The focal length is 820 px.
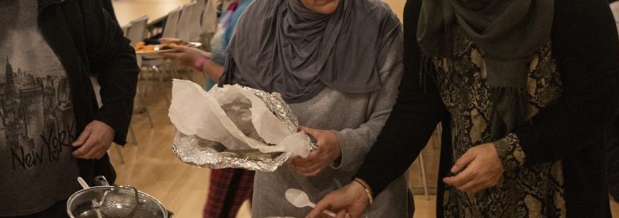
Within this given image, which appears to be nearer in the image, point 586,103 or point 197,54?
point 586,103

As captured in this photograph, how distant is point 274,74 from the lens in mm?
1889

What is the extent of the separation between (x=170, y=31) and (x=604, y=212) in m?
4.63

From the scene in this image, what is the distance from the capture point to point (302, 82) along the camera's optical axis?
6.01 feet

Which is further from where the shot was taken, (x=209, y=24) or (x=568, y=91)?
(x=209, y=24)

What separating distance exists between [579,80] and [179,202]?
2.81 m

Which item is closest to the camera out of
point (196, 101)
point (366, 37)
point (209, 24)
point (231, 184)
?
point (196, 101)

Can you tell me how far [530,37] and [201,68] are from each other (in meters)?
1.29

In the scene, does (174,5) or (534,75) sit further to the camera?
(174,5)

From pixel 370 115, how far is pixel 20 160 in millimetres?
825

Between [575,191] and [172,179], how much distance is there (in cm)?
308

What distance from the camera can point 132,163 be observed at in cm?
484

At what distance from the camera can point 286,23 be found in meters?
1.90

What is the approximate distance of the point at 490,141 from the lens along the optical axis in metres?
1.71

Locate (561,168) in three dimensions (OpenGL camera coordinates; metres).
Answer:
(0.54, -0.13, -1.73)

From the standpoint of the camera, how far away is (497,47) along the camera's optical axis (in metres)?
1.60

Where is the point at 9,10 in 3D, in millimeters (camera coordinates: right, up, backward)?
(-690, 227, -1904)

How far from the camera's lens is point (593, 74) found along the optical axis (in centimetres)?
158

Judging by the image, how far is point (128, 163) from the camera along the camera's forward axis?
15.9 feet

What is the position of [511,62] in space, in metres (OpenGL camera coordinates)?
(0.40, 0.09, -1.59)

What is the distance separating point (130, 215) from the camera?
1444mm

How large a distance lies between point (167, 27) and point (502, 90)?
459 centimetres

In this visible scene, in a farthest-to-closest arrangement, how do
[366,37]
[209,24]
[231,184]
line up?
[209,24] → [231,184] → [366,37]
